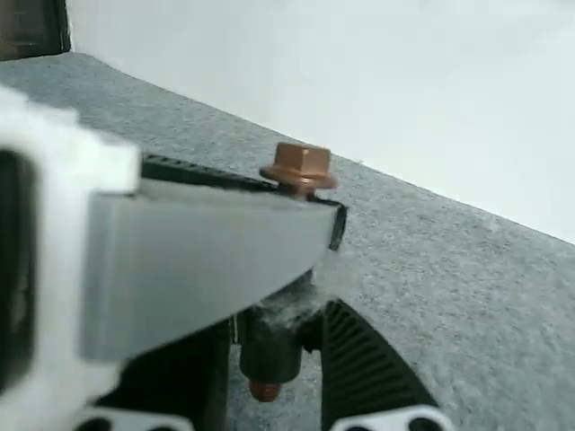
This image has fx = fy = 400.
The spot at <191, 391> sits 8.1 cm from the camera.
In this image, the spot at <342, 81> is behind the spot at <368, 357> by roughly 35.9 cm.
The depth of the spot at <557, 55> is 34.9 cm.
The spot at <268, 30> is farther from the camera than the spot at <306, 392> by 25.4 cm.
